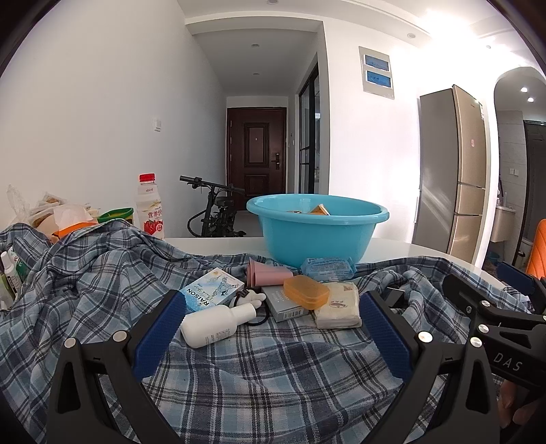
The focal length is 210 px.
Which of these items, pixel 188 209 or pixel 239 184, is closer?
pixel 188 209

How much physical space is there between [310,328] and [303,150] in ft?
9.875

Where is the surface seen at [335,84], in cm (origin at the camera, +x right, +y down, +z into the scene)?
(51.6, -119.8, 136.4)

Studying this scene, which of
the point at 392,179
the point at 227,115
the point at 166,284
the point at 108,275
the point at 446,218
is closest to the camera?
the point at 108,275

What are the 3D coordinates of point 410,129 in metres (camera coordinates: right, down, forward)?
(1.265, -0.932, 1.463)

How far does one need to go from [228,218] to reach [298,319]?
186.5 cm

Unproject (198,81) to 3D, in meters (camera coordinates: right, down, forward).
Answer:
(-0.850, -1.710, 1.853)

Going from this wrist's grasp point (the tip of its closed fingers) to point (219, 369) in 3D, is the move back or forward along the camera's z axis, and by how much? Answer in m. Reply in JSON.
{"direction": "forward", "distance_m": 0.033}

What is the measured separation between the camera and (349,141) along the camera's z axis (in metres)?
1.517

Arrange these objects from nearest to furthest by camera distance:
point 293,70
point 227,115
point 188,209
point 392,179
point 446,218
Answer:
point 446,218 < point 392,179 < point 188,209 < point 293,70 < point 227,115

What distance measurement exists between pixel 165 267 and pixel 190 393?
22.9 cm

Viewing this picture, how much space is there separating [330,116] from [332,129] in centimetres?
11.1

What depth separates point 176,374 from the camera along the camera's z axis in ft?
0.522

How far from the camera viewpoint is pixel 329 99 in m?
1.420

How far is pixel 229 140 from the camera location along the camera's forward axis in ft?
13.154

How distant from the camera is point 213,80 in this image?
2415mm

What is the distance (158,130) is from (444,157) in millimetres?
2249

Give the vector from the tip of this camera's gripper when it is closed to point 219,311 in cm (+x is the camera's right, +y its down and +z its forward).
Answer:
(-6.1, 5.8, 9.4)

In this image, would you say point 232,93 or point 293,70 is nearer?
point 293,70

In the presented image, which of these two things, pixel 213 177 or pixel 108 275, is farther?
pixel 213 177

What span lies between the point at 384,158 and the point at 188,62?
2.063 metres

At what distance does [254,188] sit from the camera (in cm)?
433.2

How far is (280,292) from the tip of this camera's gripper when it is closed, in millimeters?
168

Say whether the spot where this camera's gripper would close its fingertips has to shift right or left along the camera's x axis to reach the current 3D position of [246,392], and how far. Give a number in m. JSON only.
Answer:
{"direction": "left", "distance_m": 0.023}

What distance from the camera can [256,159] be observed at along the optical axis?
4156 mm

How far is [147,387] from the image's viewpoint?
0.436 ft

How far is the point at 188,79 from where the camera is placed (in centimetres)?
154.4
